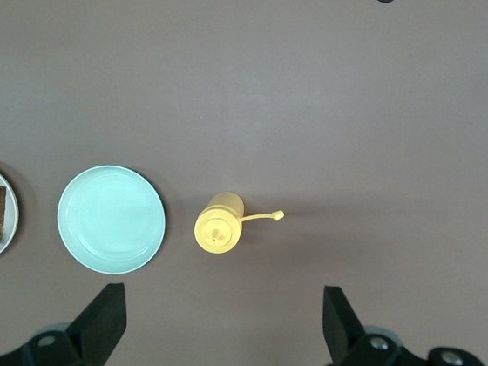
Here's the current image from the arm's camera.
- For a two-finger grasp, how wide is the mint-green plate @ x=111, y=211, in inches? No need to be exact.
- approx. 8 in
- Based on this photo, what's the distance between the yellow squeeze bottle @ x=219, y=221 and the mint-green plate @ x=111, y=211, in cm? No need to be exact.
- approx. 28 cm
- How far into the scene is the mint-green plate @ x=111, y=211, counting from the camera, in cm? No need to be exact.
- approx. 62 cm
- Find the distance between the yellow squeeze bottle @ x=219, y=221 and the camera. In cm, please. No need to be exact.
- approx. 44 cm
